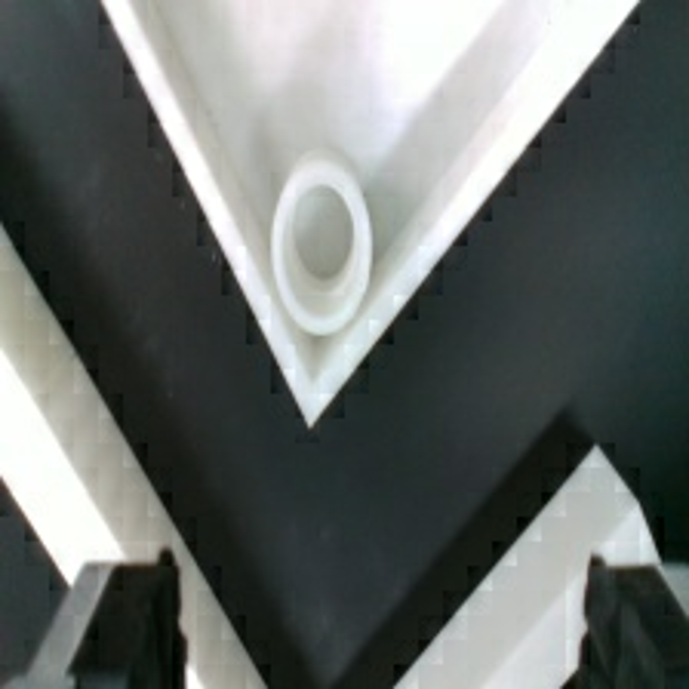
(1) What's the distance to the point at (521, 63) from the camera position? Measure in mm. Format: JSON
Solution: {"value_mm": 176}
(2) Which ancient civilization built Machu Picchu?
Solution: Machu Picchu was built by the Inca.
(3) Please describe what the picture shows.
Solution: A white ring-shaped piece sits in the corner of a white tray-like part on a dark surface, with other white pieces nearby and dark gripper fingers at the bottom edge.
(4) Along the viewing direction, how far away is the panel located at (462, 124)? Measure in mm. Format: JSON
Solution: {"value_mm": 179}
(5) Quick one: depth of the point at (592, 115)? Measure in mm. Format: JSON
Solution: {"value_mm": 180}
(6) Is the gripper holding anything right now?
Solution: No, it looks empty.
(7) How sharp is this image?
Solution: Fairly blurry and low resolution.
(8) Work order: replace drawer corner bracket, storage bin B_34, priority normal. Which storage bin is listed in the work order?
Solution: The work order lists storage bin B_34.
